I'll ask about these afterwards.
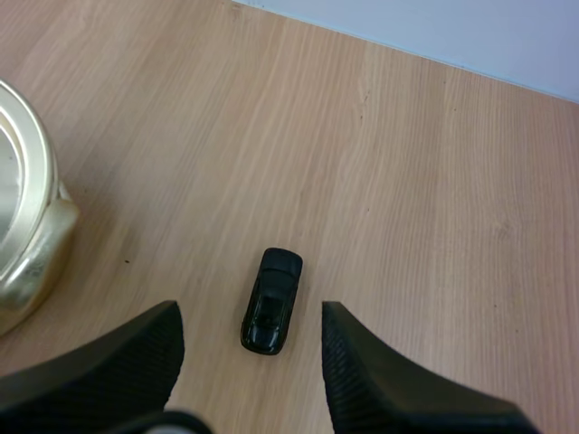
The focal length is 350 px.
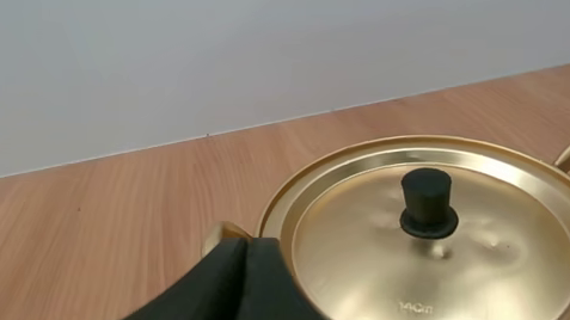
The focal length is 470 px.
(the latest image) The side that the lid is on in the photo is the right.
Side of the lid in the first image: left.
